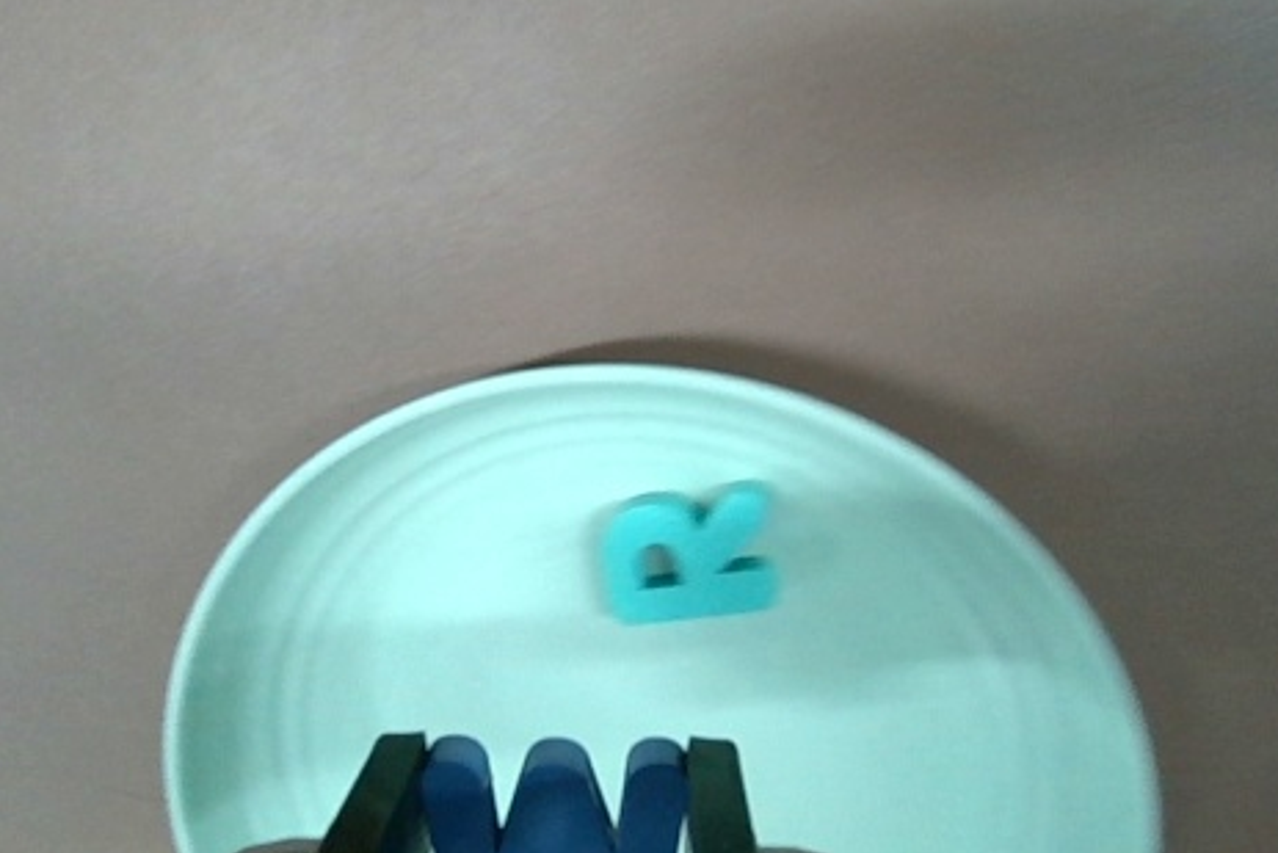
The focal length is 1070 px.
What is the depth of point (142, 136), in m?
0.22
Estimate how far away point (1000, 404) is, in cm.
20.7
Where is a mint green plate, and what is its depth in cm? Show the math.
Pixel: (928, 710)
Opposite edges: (198, 603), (1131, 698)
Apparent size = sqrt((1131 - 198)^2 + (698 - 603)^2) = 938 px
Actual size ≈ 18.0 cm
Depth = focal length * actual size / apparent size = 1070 * 18.0 / 938 = 20.5 cm
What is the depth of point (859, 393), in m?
0.21
